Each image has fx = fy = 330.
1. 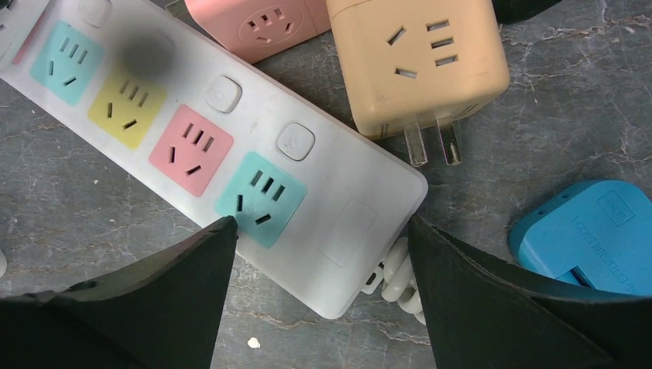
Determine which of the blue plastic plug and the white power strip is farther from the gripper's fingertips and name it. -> the blue plastic plug
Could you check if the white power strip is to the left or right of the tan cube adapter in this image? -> left
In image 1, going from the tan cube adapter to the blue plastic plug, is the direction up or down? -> down
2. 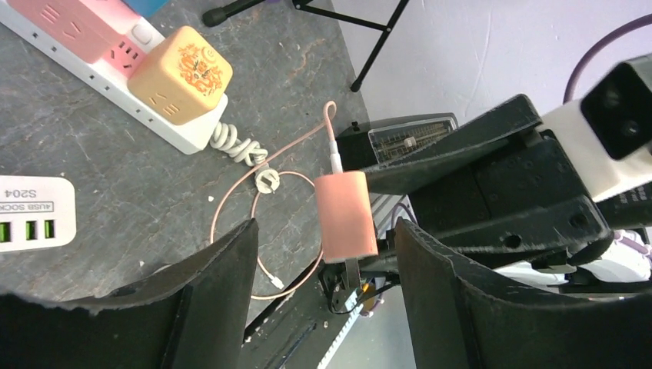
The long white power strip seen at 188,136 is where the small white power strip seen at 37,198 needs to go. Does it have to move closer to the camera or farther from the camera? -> farther
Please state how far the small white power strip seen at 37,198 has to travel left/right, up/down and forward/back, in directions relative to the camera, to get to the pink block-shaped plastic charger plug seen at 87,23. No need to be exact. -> right by 3 centimetres, then up by 12 centimetres, then forward by 1 centimetre
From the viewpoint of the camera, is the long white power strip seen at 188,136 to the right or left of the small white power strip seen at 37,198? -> right
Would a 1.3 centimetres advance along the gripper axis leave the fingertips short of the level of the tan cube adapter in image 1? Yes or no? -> yes
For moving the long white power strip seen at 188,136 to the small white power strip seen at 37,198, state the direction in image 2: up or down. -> down
